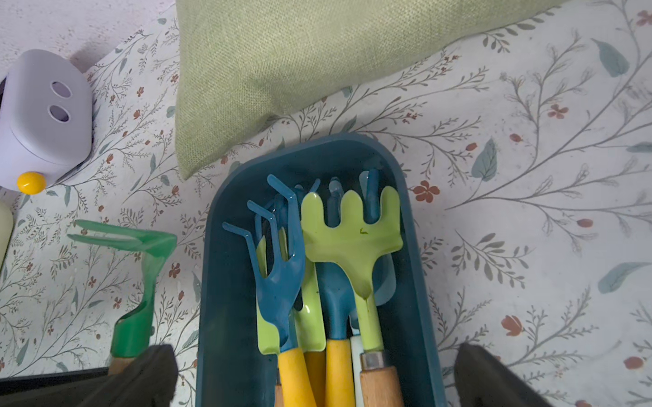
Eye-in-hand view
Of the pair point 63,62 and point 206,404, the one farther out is point 63,62.
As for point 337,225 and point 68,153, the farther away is point 68,153.
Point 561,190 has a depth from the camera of 22.1 centimeters.
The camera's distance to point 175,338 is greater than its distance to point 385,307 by 8.1 centimeters.
